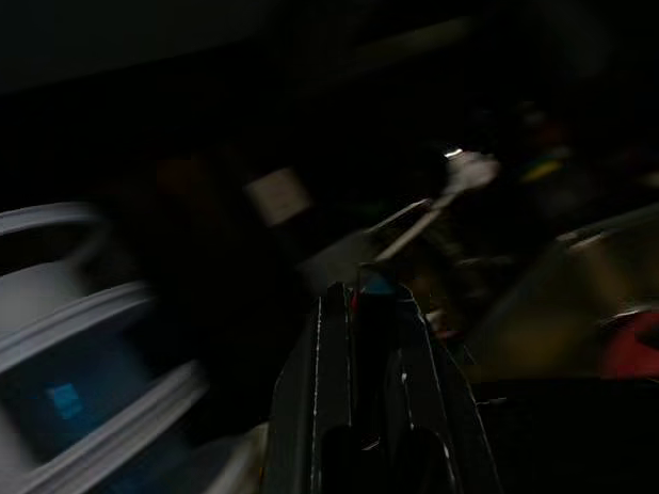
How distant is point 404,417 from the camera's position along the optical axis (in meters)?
0.069

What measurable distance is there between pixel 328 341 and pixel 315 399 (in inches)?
0.47

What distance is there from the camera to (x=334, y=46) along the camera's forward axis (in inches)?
36.23

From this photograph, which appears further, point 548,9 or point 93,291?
point 548,9

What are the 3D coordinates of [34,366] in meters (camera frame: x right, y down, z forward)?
(-0.245, 0.099, 0.359)

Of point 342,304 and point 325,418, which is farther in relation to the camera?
point 342,304

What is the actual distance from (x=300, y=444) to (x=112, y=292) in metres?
0.426

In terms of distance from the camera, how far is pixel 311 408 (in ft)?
0.227

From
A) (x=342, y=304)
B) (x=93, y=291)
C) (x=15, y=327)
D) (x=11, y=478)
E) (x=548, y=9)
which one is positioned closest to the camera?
(x=342, y=304)

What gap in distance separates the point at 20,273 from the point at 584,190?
3.694 feet

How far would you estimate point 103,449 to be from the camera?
1.134 feet

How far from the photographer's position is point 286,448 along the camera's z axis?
0.065 m

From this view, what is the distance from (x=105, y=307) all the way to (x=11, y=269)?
9.1cm

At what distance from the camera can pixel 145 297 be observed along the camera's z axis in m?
0.463

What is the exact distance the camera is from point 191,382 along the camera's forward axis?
1.406ft

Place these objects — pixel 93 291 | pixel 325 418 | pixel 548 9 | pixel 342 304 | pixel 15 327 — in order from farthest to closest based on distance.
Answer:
pixel 548 9, pixel 93 291, pixel 15 327, pixel 342 304, pixel 325 418

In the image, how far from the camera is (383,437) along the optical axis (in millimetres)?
71

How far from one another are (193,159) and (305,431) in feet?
2.712

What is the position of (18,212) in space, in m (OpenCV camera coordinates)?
(-0.296, -0.033, 0.409)

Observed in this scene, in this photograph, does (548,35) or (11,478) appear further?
(548,35)

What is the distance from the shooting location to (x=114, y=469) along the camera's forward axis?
34.7cm

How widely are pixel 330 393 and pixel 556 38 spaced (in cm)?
123.7

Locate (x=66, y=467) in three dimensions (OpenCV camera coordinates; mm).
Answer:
(-200, 168, 330)
